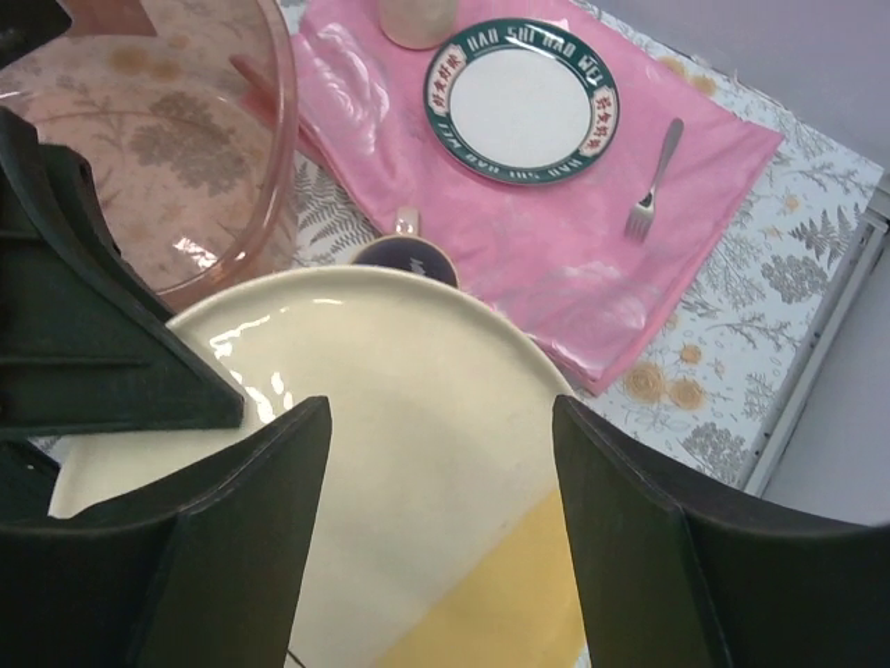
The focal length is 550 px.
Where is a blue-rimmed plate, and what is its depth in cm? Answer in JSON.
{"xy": [520, 98], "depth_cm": 56.5}
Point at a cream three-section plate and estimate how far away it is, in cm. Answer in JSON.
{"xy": [440, 564], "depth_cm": 19.6}
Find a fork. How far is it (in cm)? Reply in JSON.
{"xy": [641, 216], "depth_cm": 54.0}
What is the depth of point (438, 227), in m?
0.511
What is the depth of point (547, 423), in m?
0.214
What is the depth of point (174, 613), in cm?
6.5
